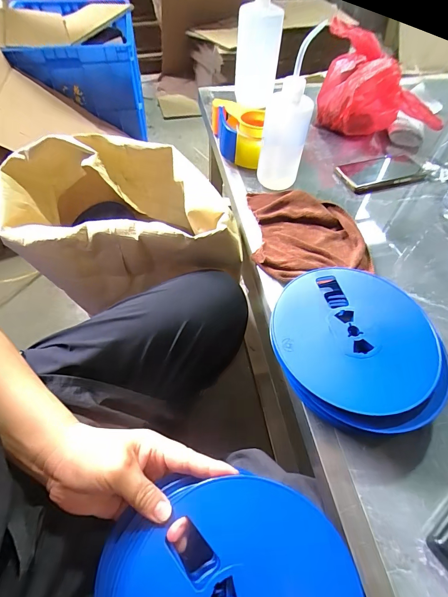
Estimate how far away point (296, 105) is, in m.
0.46
